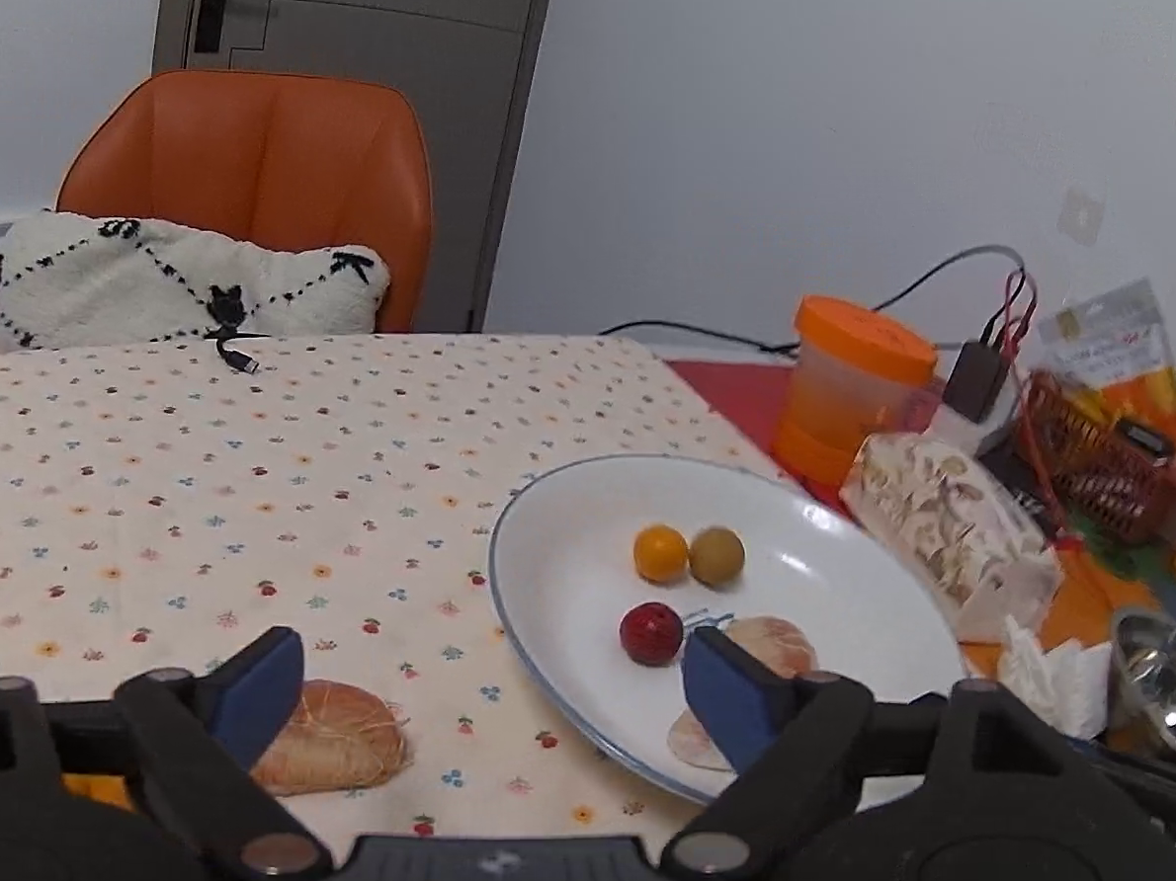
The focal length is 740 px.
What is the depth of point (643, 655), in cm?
26.2
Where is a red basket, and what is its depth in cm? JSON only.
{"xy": [1105, 475], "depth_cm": 48.8}
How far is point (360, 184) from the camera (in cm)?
77.7
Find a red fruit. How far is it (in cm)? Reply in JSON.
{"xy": [649, 631], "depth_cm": 26.0}
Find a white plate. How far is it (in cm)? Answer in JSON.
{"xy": [561, 573], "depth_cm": 28.8}
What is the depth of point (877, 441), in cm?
39.4
